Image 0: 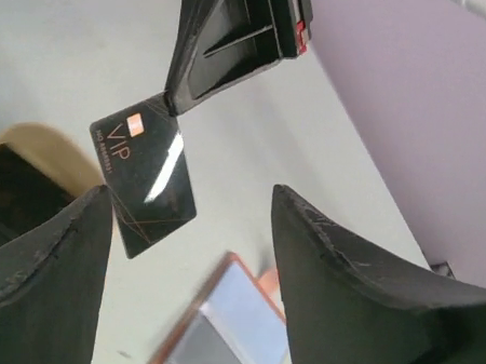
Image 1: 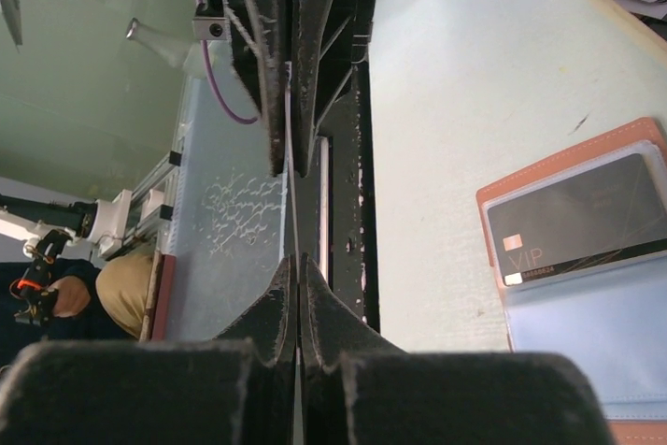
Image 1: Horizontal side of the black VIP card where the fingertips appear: left
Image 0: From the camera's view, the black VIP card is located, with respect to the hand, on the left.
